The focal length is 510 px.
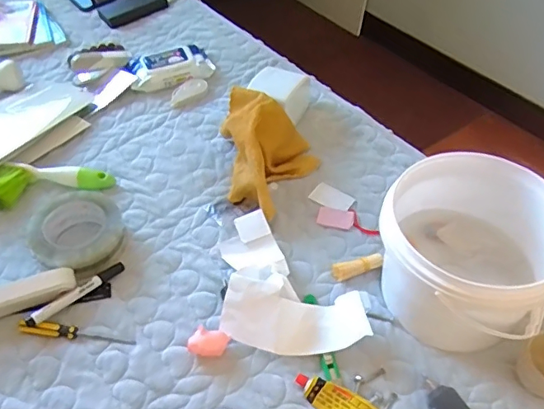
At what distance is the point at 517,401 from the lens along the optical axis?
55.5cm

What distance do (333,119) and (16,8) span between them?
0.735 m

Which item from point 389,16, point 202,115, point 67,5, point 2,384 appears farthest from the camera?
point 389,16

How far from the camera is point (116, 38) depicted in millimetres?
1068

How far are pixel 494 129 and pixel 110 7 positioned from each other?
1.328 metres

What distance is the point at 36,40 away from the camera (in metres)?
1.021

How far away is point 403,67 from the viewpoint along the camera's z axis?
198.1 cm

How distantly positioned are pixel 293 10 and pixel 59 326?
67.79 inches

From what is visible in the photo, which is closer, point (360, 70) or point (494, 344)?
point (494, 344)

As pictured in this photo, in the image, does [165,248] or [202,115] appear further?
[202,115]

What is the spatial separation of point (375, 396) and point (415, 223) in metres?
0.224

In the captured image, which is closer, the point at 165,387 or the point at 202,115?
the point at 165,387

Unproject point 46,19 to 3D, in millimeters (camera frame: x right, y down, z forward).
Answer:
(-479, -393, 1075)

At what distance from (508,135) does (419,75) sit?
41.1cm

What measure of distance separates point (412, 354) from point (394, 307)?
62mm

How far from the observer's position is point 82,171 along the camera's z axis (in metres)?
0.768

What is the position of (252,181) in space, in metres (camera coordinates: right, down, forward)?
(-0.027, -0.032, 0.707)

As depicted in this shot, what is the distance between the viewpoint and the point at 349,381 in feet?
1.895

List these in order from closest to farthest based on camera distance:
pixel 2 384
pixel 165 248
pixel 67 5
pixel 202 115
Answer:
pixel 2 384 < pixel 165 248 < pixel 202 115 < pixel 67 5

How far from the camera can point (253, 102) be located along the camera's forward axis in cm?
78.5

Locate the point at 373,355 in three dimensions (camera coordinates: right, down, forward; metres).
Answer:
(0.121, 0.179, 0.599)

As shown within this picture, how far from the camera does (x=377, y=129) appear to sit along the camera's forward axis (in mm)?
858

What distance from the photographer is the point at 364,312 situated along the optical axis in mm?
599
